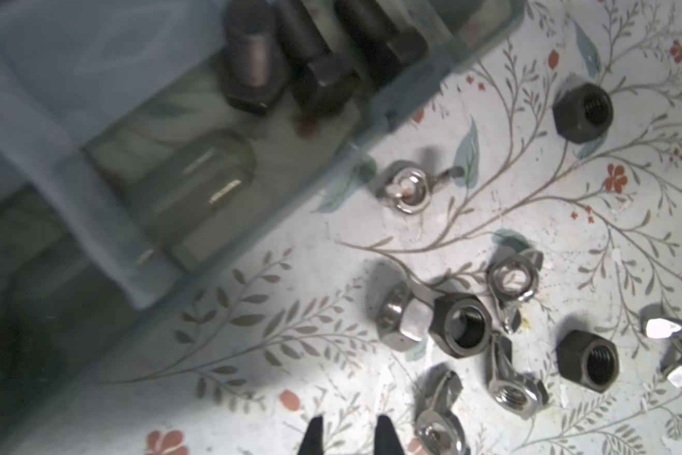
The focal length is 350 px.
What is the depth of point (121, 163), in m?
0.127
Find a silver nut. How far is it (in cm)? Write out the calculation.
Location: (405, 313)
Edges: (387, 345), (416, 298)
Apparent size = sqrt((416 - 387)^2 + (345 - 298)^2) = 55 px
Real size: about 2.1 cm
Depth = focal length * real size / apparent size = 350 * 2.1 / 55 = 13.4 cm
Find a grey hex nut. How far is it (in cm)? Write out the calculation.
Location: (585, 352)
Edges: (578, 383), (598, 335)
Apparent size = sqrt((598 - 578)^2 + (383 - 335)^2) = 52 px
Real size: about 2.2 cm
Depth = focal length * real size / apparent size = 350 * 2.2 / 52 = 14.8 cm
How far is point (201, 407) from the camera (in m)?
0.130
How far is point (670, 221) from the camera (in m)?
0.194
